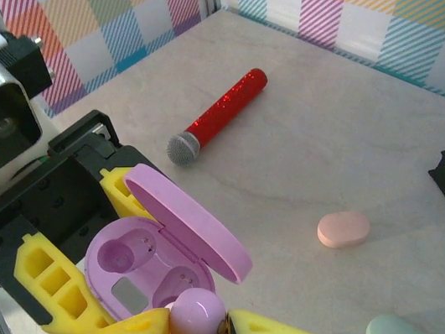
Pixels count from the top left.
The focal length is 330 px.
wondering how long the closed pink case near (x=341, y=230) is
Answer: 0.062 m
Camera distance of the closed pink case near (x=341, y=230)?
Answer: 0.396 m
Of the two, the purple earbud near (x=197, y=321) and the red microphone near (x=219, y=115), which is closest to the camera?
Answer: The purple earbud
Is the closed pink case near (x=341, y=230) more than 0.023 m wide, edge to edge?
Answer: Yes
